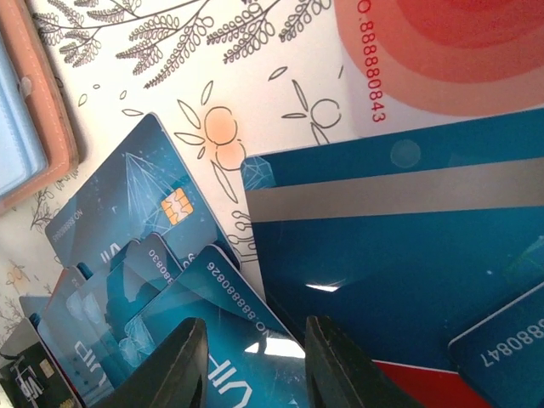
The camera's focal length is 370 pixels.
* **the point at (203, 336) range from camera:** 9 centimetres.
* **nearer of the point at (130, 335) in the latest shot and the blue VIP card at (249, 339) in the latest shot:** The blue VIP card at (249, 339) in the latest shot.
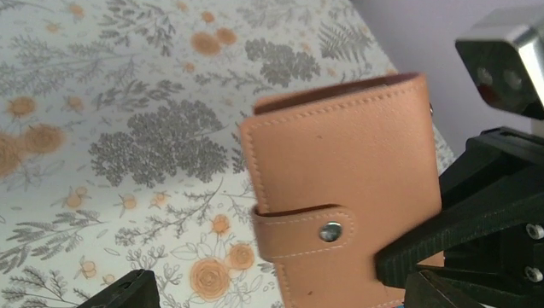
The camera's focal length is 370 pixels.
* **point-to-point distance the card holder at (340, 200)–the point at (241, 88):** 36 centimetres.
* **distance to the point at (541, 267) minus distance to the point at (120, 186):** -21 centimetres.
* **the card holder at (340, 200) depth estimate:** 15 centimetres.
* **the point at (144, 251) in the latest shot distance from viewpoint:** 34 centimetres.
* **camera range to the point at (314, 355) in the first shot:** 9 centimetres.
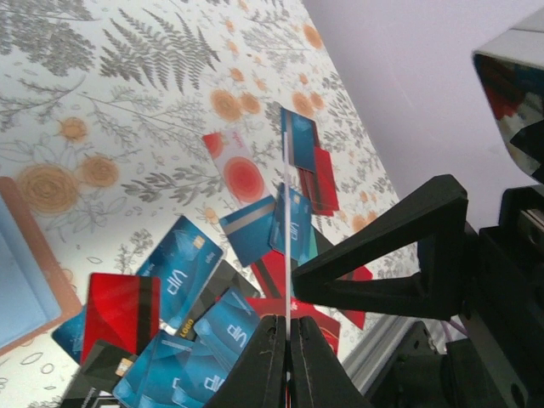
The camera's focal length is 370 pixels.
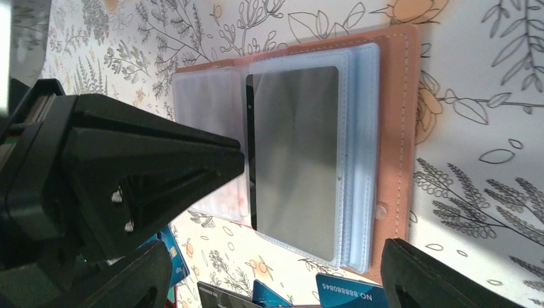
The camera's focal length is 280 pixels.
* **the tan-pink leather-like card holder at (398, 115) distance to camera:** 10 centimetres.
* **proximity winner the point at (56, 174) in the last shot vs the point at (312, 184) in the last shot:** The point at (56, 174) in the last shot.
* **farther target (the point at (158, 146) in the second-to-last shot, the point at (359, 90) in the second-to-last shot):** The point at (359, 90) in the second-to-last shot.
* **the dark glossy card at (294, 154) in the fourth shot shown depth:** 13 centimetres.
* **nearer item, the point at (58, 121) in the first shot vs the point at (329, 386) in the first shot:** The point at (329, 386) in the first shot.
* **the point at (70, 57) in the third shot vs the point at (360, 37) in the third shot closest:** The point at (70, 57) in the third shot.
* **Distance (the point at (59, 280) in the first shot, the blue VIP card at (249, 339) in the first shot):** 10 centimetres.
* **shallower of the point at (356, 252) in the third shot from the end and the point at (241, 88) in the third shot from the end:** The point at (356, 252) in the third shot from the end.
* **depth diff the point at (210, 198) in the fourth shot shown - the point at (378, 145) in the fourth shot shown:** 8 centimetres.
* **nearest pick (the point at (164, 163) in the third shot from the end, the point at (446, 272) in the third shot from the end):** The point at (446, 272) in the third shot from the end.
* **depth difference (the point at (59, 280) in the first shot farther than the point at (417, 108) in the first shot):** 8 centimetres.
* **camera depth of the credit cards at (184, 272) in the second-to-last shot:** 32 centimetres.
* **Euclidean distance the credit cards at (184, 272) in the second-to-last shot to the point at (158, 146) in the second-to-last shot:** 12 centimetres.
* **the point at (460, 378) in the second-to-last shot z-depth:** 38 centimetres.
